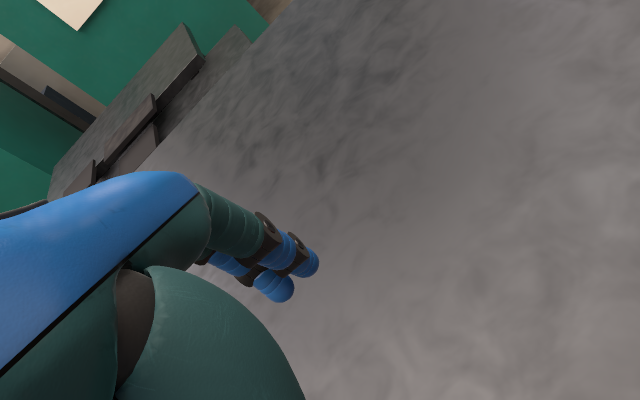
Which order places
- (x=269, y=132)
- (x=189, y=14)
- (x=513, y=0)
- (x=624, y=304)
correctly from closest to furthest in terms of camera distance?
(x=624, y=304)
(x=513, y=0)
(x=269, y=132)
(x=189, y=14)

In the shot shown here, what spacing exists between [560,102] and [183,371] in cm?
48.9

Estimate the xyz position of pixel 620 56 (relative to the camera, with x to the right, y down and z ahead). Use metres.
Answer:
(0.293, -0.140, 0.451)

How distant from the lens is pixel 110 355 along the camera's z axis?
0.231 ft

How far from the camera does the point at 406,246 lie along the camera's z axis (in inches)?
19.65

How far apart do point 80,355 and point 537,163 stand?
0.460m

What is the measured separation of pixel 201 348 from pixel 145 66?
8.641 feet

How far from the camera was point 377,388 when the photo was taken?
1.429 feet

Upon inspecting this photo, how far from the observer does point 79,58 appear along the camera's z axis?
2.904 meters

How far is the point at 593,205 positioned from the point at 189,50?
1.984 m

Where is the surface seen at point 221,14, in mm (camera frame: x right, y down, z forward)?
(-650, -1225, 3050)

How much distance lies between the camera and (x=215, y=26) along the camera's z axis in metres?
3.078

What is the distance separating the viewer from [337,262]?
1.814 feet

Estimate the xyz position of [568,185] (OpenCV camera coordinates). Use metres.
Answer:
(0.225, -0.013, 0.417)

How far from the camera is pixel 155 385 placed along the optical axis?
0.077 meters

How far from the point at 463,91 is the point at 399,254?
0.726ft

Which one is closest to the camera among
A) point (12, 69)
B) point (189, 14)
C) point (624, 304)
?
point (624, 304)

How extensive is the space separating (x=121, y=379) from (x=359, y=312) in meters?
0.433

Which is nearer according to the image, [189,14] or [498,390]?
[498,390]

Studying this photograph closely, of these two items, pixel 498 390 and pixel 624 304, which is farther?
pixel 498 390

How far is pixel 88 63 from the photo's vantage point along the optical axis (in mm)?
2937

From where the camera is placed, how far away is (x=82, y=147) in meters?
2.418
